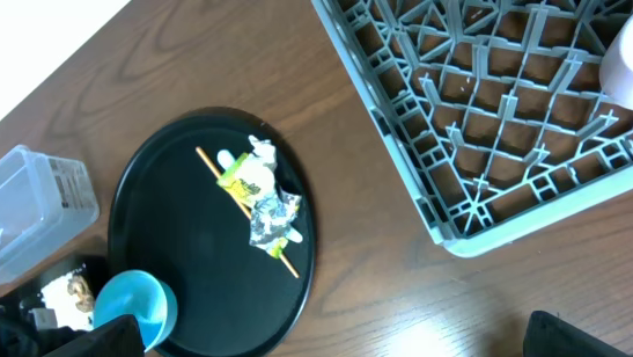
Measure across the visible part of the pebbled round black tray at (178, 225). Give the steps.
True size ≈ 35.6 cm
Edges: (153, 135), (276, 345)
Apparent size = √((276 - 153)² + (345 - 135)²) = 243 px
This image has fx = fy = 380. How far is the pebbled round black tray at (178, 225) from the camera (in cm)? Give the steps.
Distance from the camera = focal length × true size / apparent size = 380 × 35.6 / 243 = 55.7 cm
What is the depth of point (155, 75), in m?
0.587
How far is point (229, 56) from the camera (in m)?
0.536
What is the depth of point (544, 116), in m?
0.380
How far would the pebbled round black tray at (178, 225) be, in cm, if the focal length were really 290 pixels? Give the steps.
Distance from the camera = focal length × true size / apparent size = 290 × 35.6 / 243 = 42.5 cm
